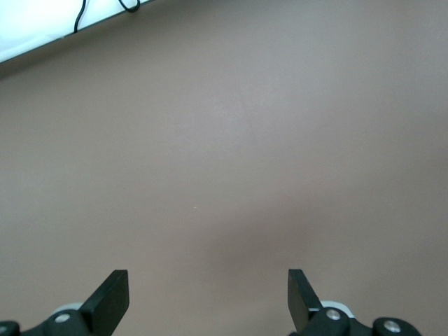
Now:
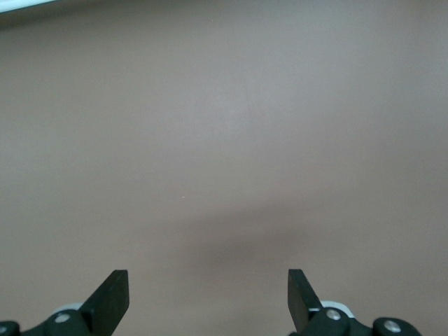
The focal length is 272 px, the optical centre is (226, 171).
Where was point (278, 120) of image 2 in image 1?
[276, 123]
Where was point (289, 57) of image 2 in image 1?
[280, 61]
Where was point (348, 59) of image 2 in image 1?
[338, 56]
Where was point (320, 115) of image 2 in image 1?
[316, 114]
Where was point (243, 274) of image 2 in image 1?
[256, 277]
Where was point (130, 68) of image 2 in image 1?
[129, 89]
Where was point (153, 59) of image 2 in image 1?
[150, 78]
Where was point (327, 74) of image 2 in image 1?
[320, 73]
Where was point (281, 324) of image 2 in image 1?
hidden
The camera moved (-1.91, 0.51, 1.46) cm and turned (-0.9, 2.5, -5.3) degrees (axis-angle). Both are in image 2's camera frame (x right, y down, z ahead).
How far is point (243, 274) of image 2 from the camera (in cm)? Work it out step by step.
Same point in image 1: (256, 277)
Lens distortion: small
Without the rotation = (256, 277) rotated by (0.9, -2.5, 5.3) degrees = (234, 274)
Parallax in x = 234 - 243 = -9 px, too small to triangulate
Depth: about 59.6 cm
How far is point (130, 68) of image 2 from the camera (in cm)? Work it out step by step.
Same point in image 1: (129, 89)
Lens distortion: small
Without the rotation = (129, 89) rotated by (0.9, -2.5, 5.3) degrees = (123, 74)
Parallax in x = 123 - 130 = -7 px, too small to triangulate
Depth: about 57.0 cm
